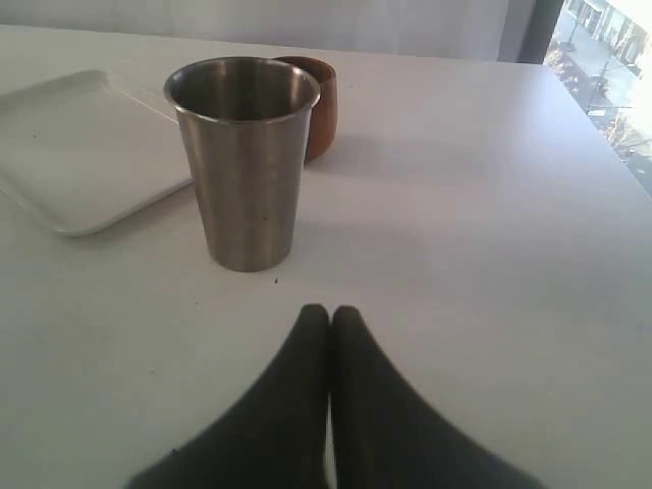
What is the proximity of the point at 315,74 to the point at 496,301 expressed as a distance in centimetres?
25.0

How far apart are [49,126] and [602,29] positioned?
76.02 inches

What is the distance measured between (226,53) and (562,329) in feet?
1.82

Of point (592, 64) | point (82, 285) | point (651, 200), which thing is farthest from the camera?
point (592, 64)

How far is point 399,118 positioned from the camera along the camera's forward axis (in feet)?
1.82

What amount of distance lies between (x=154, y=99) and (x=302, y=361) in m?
0.51

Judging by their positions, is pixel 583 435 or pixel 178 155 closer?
pixel 583 435

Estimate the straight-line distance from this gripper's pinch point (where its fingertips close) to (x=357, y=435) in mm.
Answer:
53

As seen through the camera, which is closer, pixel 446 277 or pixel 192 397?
pixel 192 397

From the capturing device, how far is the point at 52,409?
0.853ft

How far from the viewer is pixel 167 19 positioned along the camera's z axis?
0.73 m

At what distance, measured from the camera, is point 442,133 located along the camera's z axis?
52.8 cm

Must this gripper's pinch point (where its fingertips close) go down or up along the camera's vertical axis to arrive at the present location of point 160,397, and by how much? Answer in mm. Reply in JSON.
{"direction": "down", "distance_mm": 58}

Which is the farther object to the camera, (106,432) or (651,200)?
(651,200)

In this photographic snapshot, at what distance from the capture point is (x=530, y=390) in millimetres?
283

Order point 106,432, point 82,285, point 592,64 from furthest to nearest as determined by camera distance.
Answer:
point 592,64 > point 82,285 > point 106,432

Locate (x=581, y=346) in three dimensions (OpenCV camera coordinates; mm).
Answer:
(157, 75, 310)

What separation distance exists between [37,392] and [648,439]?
0.32 m

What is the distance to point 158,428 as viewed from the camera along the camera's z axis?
25.4cm

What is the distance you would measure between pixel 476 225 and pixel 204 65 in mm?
237

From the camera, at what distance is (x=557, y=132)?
21.40 inches

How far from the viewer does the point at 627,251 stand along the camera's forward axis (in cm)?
38.6

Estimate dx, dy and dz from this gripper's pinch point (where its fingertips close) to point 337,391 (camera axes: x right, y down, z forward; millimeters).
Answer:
(1, -3, -28)

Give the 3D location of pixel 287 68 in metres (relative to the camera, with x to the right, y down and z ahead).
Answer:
(-0.024, -0.099, 0.321)

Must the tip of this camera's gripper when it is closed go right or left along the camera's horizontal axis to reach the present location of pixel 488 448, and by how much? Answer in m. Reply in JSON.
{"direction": "right", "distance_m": 0.081}

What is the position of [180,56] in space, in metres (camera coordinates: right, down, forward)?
(-0.191, -0.222, 0.670)

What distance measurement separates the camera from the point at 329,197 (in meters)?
0.42
